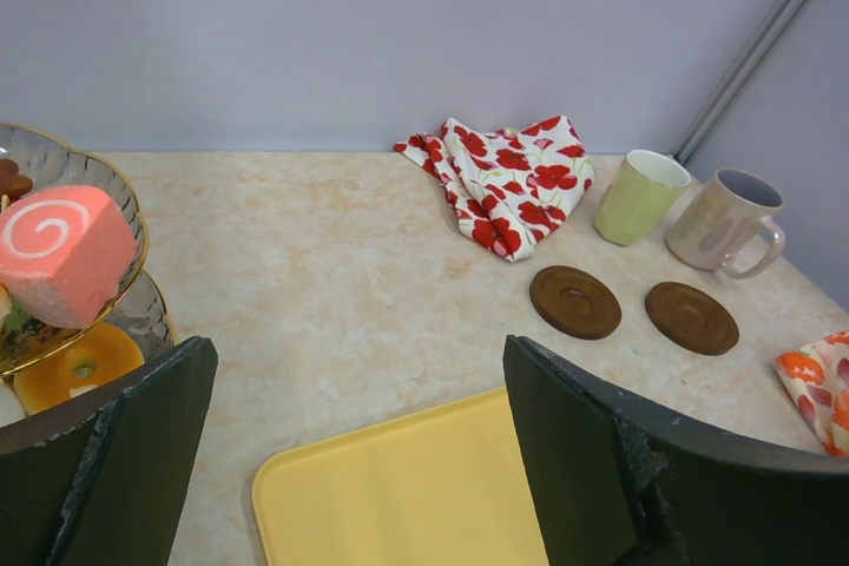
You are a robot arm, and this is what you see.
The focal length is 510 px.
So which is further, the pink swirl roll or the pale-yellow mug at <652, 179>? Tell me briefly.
The pale-yellow mug is the more distant one.
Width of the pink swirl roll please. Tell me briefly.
Somewhere near 5.7 centimetres.
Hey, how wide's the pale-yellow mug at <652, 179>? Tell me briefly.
Just about 8.0 centimetres.
